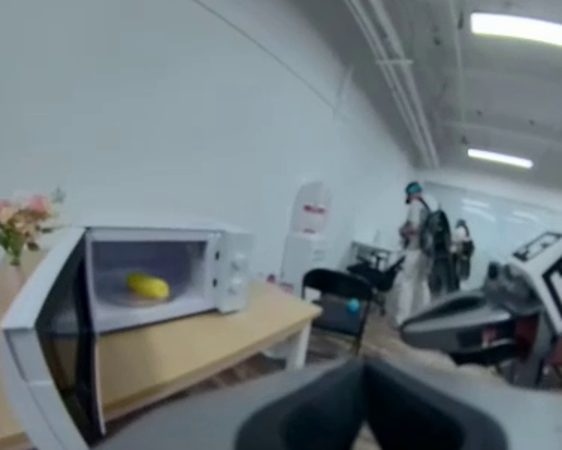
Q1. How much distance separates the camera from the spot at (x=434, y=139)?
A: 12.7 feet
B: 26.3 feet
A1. A

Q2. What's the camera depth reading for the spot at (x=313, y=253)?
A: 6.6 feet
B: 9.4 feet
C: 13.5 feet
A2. A

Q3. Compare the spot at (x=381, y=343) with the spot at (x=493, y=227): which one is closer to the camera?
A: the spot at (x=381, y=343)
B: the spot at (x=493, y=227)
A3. A

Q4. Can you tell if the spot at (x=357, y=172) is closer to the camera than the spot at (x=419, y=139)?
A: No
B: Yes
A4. B

